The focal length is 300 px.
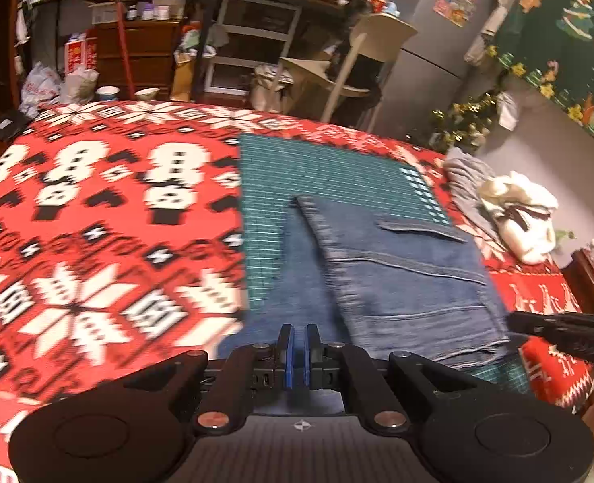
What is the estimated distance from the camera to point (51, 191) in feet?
0.767

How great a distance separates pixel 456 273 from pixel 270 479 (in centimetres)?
28.0

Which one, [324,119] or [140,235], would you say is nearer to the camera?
[140,235]

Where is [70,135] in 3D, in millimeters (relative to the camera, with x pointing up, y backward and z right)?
(151, -302, -308)

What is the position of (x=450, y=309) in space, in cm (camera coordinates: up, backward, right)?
(-5.7, -23.0, 13.3)

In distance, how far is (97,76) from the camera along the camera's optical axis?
1.212 meters

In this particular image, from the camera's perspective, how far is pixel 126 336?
17.6 cm

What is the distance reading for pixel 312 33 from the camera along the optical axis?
1.437 m

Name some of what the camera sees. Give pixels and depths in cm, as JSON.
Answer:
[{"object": "green cutting mat", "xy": [328, 171], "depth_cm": 38.6}, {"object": "red patterned tablecloth", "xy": [102, 231], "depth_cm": 22.6}, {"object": "jeans", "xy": [388, 279], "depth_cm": 23.6}]

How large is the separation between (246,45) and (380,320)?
71.65 inches

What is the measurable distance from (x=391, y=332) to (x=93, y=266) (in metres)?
0.239

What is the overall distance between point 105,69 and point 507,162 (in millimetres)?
2222

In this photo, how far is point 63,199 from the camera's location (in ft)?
0.766

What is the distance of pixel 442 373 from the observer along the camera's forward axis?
0.077 meters

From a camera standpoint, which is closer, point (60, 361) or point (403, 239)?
point (60, 361)

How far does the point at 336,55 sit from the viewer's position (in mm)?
950

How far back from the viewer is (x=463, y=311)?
23.1cm
